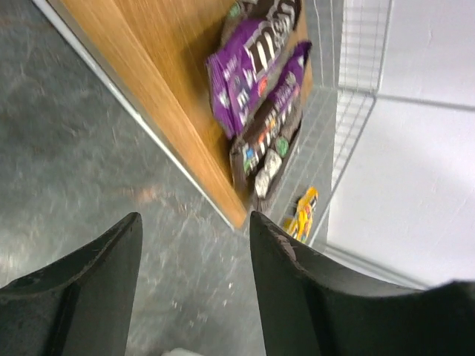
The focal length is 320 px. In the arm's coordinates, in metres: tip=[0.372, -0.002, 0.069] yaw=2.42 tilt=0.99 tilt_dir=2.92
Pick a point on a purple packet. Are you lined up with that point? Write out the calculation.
Purple packet: pixel (251, 144)
Spot straight below the gripper: (108, 183)
Error right in the picture ≈ 0.101 m
Error up in the picture ≈ 0.000 m
Picture right, in the arm's axes = (cos(yaw), sin(yaw)) = (cos(2.42), sin(2.42)) = (-0.751, 0.661)
Picture up, in the arm's axes = (-sin(yaw), cos(yaw)) = (-0.661, -0.751)
Move = error right · picture right + error up · picture up = 0.101 · (-0.751, 0.661) + 0.000 · (-0.661, -0.751) = (-0.076, 0.067) m
Target = tip + move = (0.372, -0.002) + (-0.076, 0.067) = (0.296, 0.065) m
Distance to move = √((-0.076)² + 0.067²) = 0.101 m
Lined up (within 0.02 m)? 0.101 ≥ 0.02, so no
